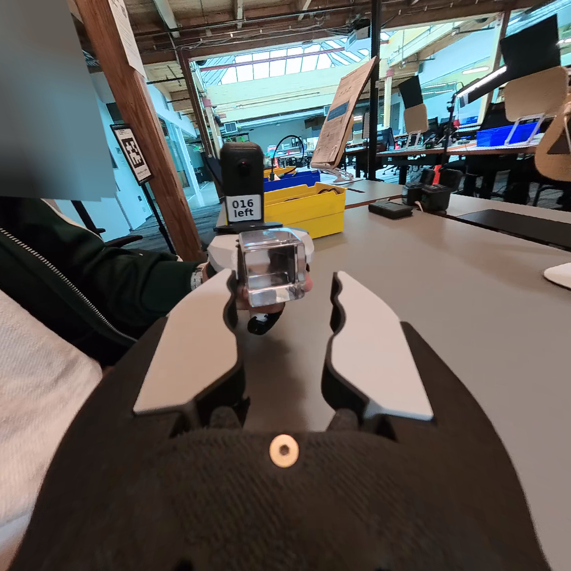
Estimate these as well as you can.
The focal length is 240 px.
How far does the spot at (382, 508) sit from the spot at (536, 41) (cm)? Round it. About 218 cm apart.
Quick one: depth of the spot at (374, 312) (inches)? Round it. Maybe 4 in.
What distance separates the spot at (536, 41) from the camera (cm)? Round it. The camera is 124 cm from the spot at (536, 41).
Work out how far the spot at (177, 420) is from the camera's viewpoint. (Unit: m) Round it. Close to 0.06 m.
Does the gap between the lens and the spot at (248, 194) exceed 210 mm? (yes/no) Yes.
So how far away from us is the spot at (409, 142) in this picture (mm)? About 2662 mm from the camera.
